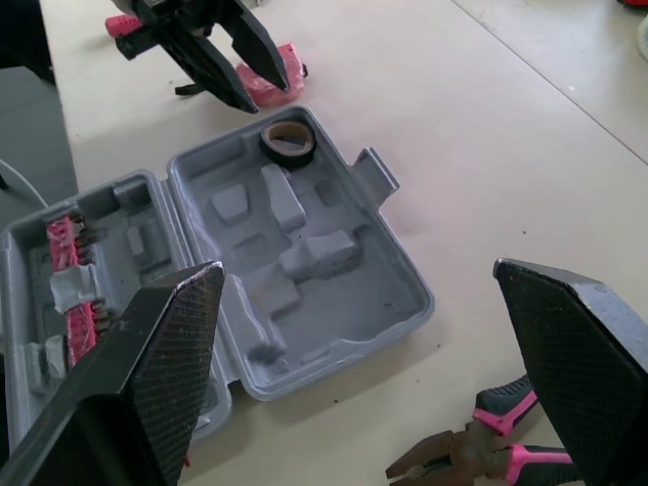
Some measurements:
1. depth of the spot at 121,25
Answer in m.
About 0.418 m.
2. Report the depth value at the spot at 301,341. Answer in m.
The depth is 0.242 m.
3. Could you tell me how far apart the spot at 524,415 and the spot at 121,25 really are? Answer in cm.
I get 49.8 cm.
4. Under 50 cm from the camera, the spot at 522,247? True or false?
true
